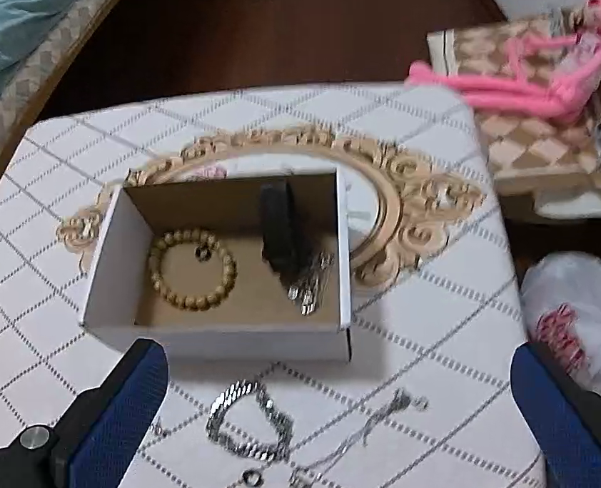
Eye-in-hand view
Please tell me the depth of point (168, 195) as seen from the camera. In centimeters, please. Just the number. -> 34.2
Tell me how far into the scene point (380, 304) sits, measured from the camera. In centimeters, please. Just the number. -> 32.8
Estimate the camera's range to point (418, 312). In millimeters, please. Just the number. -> 320
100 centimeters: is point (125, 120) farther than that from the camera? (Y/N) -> N.
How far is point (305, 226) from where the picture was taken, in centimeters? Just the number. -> 36.0
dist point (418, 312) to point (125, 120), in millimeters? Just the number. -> 400
